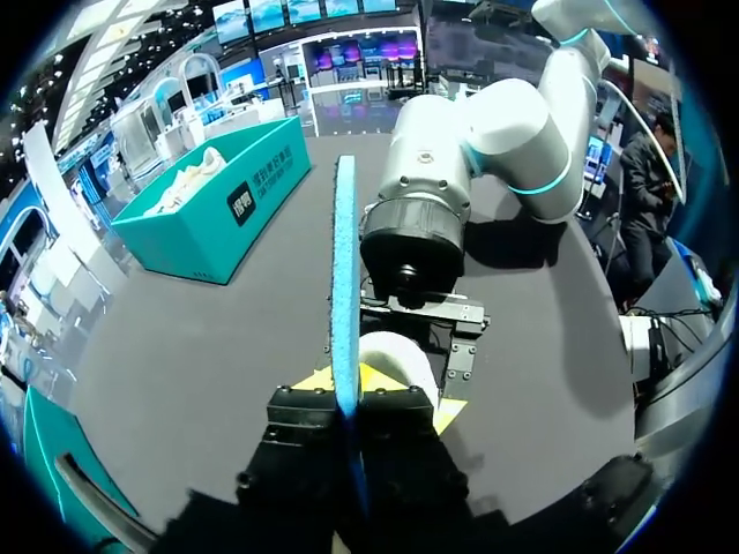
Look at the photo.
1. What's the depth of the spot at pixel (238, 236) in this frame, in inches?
13.5 inches
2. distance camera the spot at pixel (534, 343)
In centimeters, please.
22.2 centimeters
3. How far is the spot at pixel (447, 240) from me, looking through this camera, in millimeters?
135 millimeters
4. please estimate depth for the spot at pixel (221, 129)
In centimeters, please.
379.7 centimeters
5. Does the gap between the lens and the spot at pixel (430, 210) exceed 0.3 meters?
no
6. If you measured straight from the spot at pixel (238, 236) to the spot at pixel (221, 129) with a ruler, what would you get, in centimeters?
531.4 centimeters
